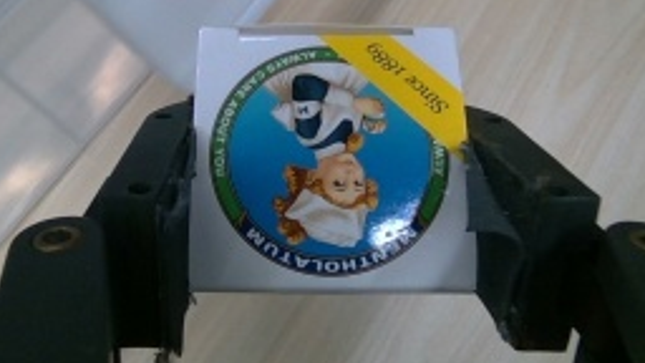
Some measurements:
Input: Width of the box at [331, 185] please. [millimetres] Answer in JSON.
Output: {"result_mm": 38}
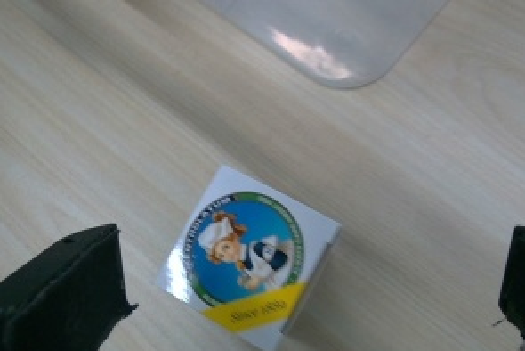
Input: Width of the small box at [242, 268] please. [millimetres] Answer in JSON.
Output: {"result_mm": 43}
